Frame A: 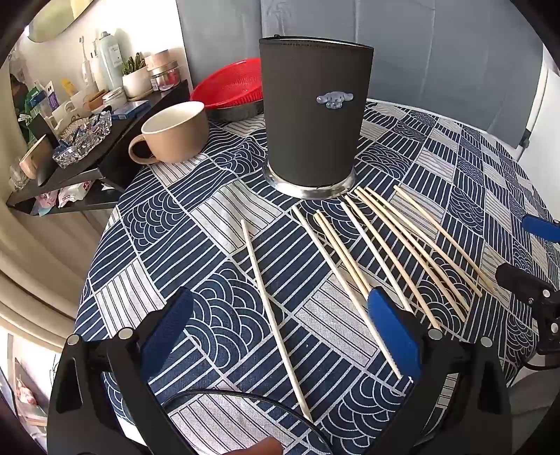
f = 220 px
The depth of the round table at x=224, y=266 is nineteen centimetres.
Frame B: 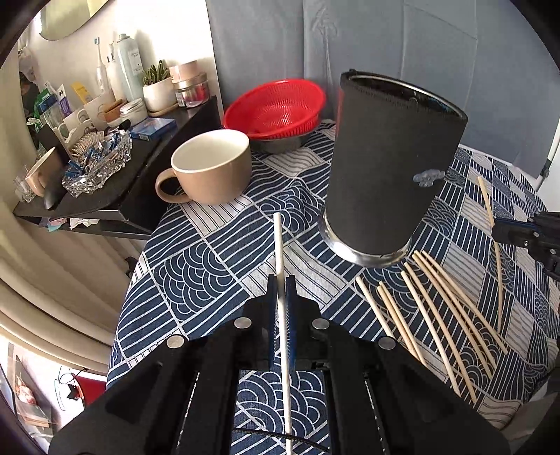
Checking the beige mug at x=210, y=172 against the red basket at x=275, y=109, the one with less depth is the beige mug.
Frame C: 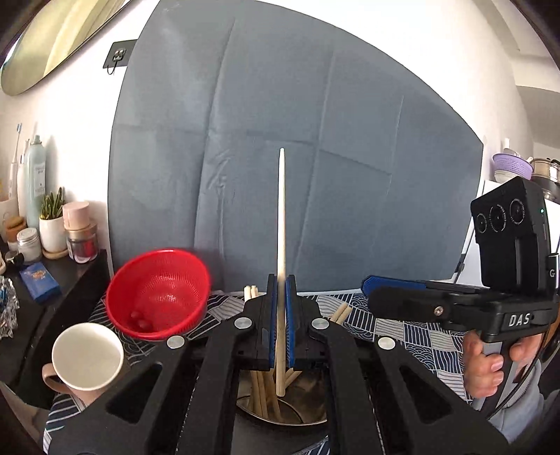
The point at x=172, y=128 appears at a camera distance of thirty centimetres.
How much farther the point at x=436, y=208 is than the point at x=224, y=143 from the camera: twenty centimetres.
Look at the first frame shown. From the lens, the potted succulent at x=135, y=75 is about thirty-one centimetres away.
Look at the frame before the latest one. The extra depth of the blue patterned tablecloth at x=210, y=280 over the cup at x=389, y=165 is seven centimetres.
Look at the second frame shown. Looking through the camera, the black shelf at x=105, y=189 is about twenty centimetres away.
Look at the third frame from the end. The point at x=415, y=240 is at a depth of nineteen centimetres.
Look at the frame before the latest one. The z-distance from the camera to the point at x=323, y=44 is twenty-nine centimetres.
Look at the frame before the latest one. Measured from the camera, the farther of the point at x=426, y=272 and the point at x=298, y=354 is the point at x=426, y=272.
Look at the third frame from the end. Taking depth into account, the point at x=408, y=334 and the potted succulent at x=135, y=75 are fifty-nine centimetres apart.
